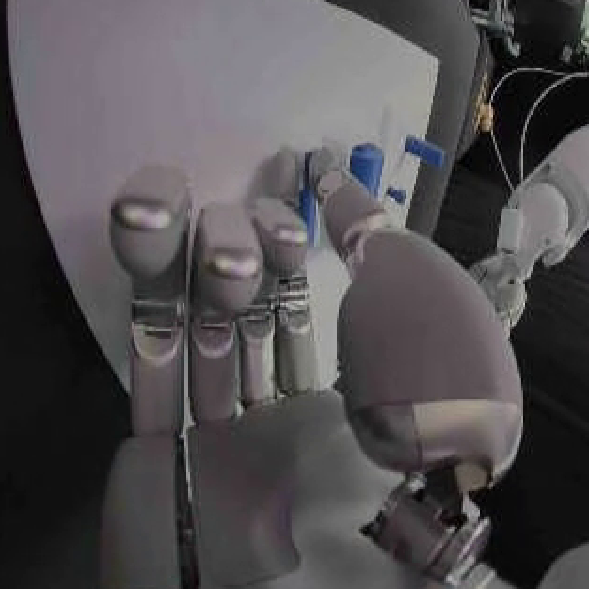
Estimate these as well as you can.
> In this picture, how far from the camera is the surface at <544, 279>?
1133 millimeters
> Is the surface at <452, 236> more than 2800 millimeters from where the picture was taken?
No
> What's the camera depth reading for the surface at <463, 61>?
334 millimeters
> Is the surface at <102, 369> nearer the camera than the surface at <187, 32>, or is it the reverse?
The surface at <187, 32>
> I'd like the distance from the camera to the surface at <518, 198>.
300 millimeters
> Any idea how far the surface at <187, 32> is from the surface at <544, 279>?
1949 millimeters
